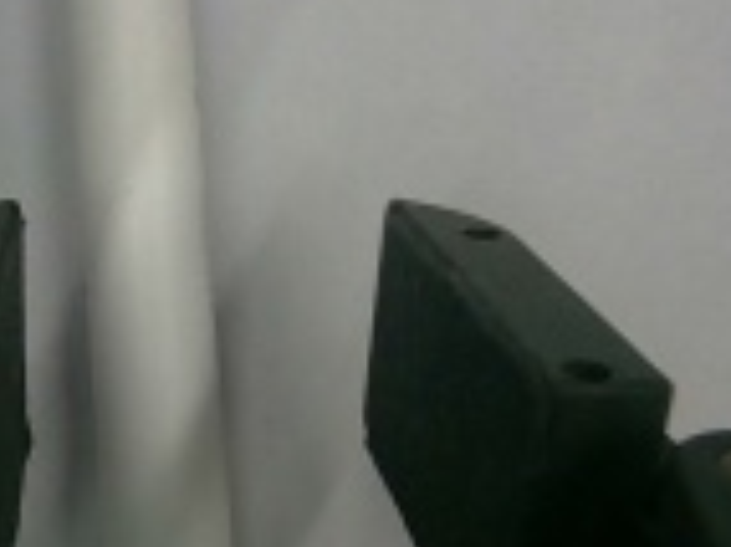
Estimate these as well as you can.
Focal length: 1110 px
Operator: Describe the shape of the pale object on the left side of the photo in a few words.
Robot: Long, rounded and tube-like
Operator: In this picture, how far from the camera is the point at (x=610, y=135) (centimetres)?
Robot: 13.4 cm.
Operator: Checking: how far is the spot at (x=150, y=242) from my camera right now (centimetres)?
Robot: 11.0 cm.
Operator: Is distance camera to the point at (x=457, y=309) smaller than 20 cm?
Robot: Yes.
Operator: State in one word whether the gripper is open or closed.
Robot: Open
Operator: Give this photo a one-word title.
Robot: Gripper
